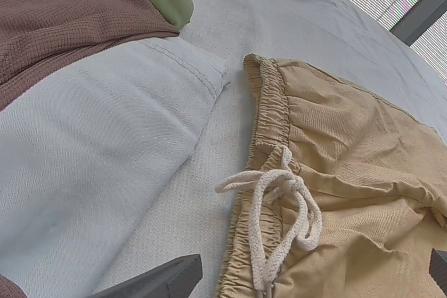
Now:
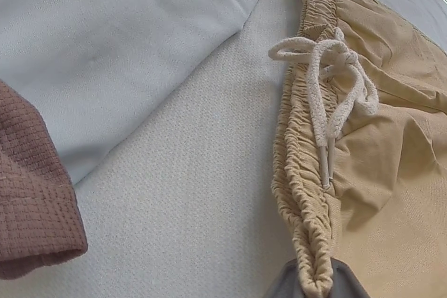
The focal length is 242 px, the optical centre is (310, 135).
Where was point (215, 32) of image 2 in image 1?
[164, 169]
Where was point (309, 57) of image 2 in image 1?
[253, 190]
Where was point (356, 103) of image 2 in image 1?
[296, 242]
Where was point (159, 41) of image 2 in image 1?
[109, 194]
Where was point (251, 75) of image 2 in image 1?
[202, 203]
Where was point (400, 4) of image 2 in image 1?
[365, 71]
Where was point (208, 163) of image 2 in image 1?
out of view
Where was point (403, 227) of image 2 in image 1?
out of view
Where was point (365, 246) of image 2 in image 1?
out of view
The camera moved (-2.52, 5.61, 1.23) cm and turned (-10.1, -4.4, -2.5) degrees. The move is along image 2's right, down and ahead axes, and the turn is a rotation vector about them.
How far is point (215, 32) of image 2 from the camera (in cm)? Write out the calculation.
Match in image 1: (164, 169)
Lens distortion: too large to triangulate
Estimated depth ≈ 13.9 cm
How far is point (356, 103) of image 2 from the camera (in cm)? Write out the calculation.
Match in image 1: (296, 242)
Lens distortion: too large to triangulate
Estimated depth ≈ 13.4 cm
